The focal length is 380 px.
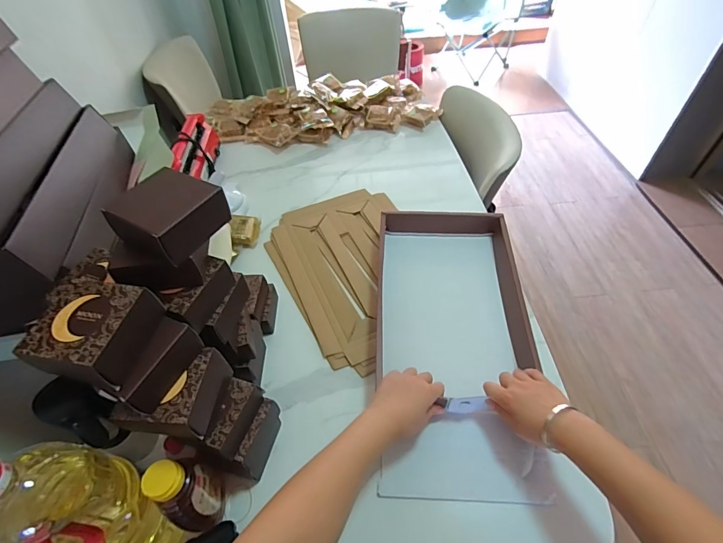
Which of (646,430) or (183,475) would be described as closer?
(183,475)

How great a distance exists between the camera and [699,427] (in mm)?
1215

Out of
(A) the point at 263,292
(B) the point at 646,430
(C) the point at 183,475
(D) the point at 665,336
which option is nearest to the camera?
(C) the point at 183,475

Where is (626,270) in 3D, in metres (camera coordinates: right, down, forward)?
(1.144, -0.006, 1.624)

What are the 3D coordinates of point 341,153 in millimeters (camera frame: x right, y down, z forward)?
(-57, -336, 1071)

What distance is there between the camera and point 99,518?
0.414 metres

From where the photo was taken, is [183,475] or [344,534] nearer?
[183,475]

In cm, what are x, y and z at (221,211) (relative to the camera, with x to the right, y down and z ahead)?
(-15.6, -6.7, 42.0)

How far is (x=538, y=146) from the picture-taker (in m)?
2.249

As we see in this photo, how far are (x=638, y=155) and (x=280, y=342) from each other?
7.396 ft

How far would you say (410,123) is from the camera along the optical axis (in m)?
1.130

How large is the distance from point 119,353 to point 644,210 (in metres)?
2.251

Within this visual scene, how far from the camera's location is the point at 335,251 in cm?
81.9

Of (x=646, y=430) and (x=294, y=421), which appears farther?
(x=646, y=430)

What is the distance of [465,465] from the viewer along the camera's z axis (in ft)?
1.791

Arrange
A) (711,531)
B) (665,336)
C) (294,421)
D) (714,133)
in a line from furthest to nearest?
(714,133)
(665,336)
(294,421)
(711,531)

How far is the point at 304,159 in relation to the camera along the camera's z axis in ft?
3.492

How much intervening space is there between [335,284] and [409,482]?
1.227ft

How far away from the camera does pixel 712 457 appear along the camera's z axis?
1.147 m

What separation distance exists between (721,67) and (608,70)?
2.206ft

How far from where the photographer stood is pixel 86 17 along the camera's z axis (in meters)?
1.055

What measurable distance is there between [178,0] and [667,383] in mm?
2485

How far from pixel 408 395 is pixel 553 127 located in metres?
2.434
